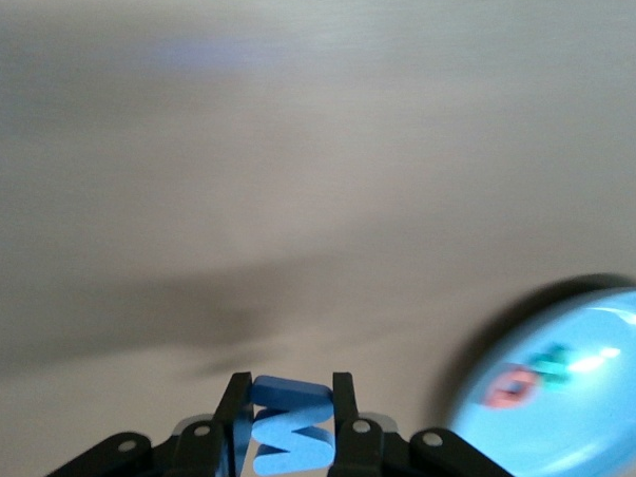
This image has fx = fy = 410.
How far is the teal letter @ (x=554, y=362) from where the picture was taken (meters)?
0.264 meters
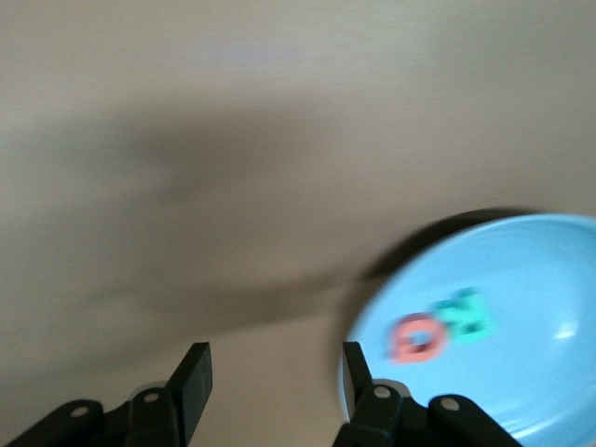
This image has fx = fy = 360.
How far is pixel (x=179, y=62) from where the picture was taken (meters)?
0.173 meters
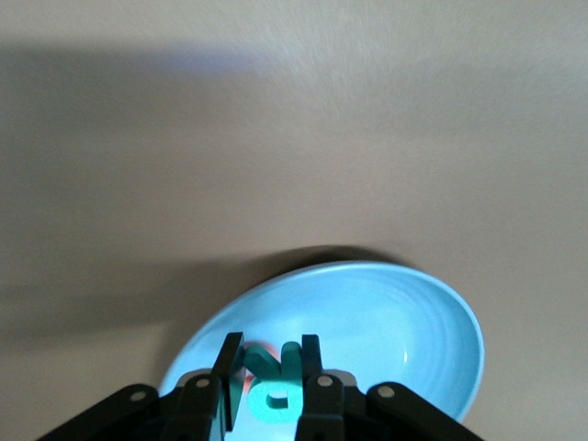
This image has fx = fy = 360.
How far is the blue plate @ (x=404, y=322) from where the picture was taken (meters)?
0.218 meters
